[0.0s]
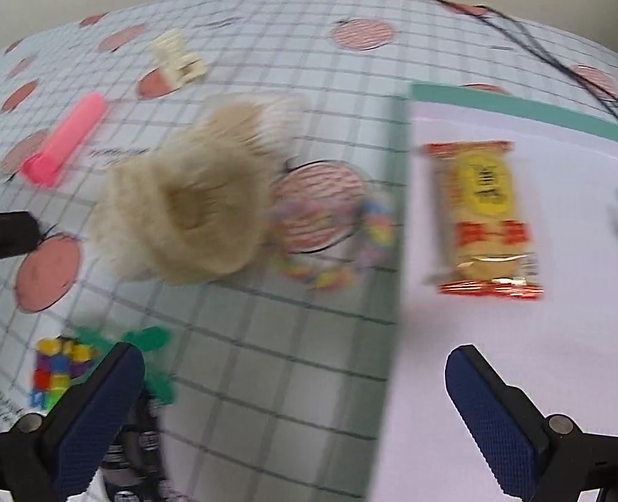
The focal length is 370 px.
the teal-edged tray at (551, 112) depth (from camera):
8.3 inches
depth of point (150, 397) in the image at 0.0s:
6.4 inches
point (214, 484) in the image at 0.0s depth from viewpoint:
5.8 inches
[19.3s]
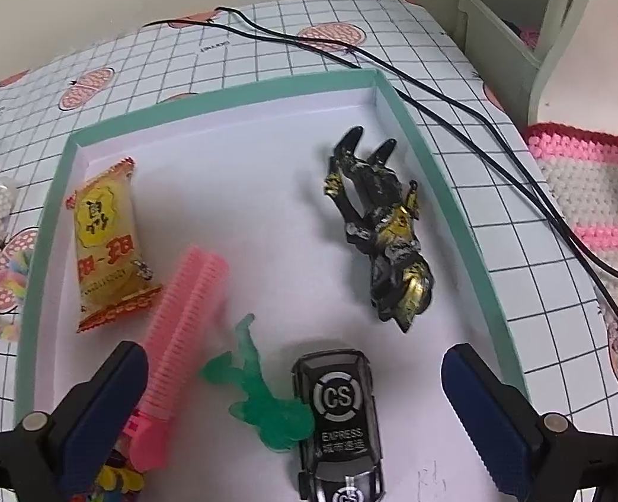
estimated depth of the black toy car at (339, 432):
4.8 inches
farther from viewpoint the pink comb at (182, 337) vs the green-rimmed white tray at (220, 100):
The green-rimmed white tray
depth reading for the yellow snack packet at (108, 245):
6.6 inches
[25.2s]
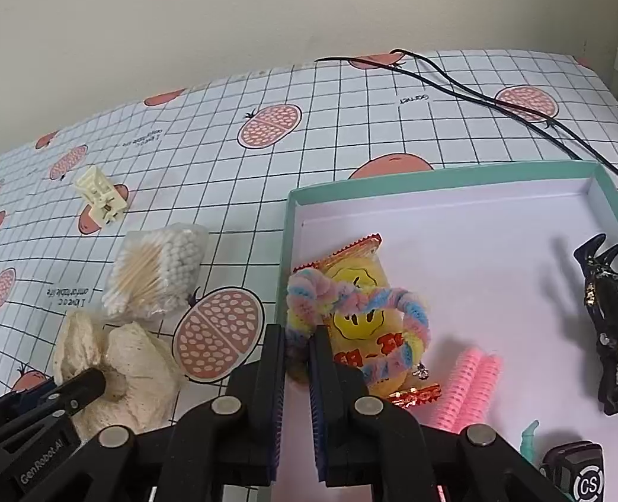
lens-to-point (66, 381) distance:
6.7 inches
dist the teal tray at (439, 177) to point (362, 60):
9.1 inches
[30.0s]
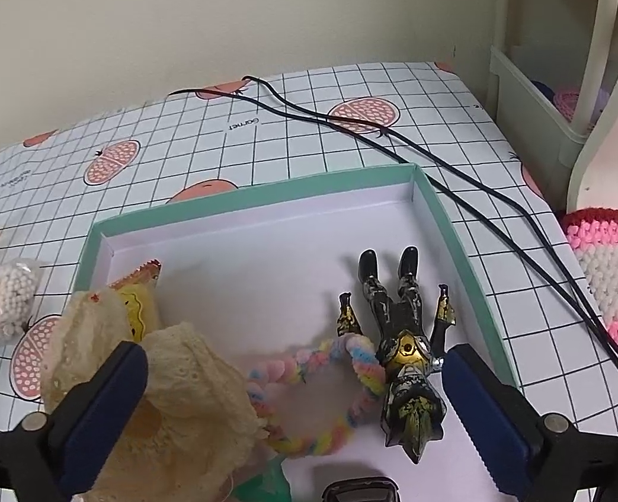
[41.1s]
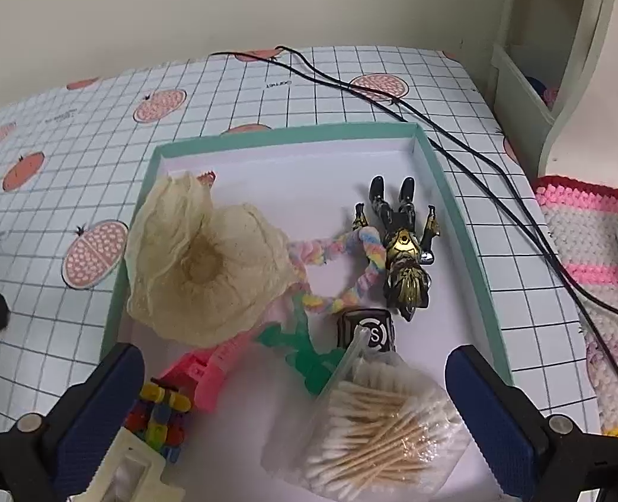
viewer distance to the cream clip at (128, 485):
5.5 inches
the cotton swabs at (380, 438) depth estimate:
5.8 inches
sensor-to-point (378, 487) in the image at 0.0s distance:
5.5 inches
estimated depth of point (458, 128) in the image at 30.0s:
11.7 inches
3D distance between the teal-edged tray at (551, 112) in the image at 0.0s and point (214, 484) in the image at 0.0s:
12.5 inches
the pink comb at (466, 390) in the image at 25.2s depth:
6.0 inches
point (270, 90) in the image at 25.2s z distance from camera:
15.4 inches
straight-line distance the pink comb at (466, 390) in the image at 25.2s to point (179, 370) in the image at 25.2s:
6.8 inches
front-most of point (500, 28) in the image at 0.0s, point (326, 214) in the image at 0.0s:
Point (326, 214) in the image at 0.0s
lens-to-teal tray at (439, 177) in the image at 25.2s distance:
9.0 inches
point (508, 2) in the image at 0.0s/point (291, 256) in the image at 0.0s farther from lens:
Point (508, 2) in the image at 0.0s
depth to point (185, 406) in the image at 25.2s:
8.1 inches
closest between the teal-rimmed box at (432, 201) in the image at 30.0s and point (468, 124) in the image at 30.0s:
The teal-rimmed box at (432, 201) in the image at 30.0s
